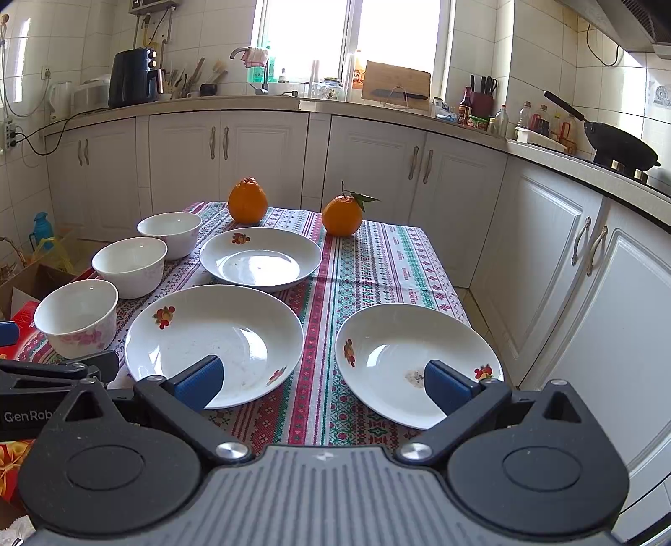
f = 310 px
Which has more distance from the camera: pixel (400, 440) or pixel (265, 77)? pixel (265, 77)
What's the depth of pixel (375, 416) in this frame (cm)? 26.8
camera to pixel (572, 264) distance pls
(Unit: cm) 66.8
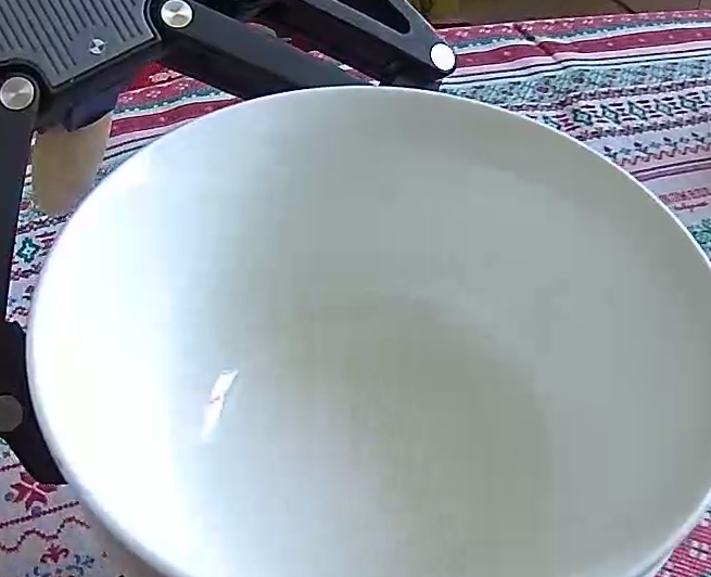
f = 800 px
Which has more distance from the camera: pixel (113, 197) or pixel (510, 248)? pixel (510, 248)
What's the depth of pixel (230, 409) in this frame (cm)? 14.0
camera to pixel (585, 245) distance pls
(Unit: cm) 14.1
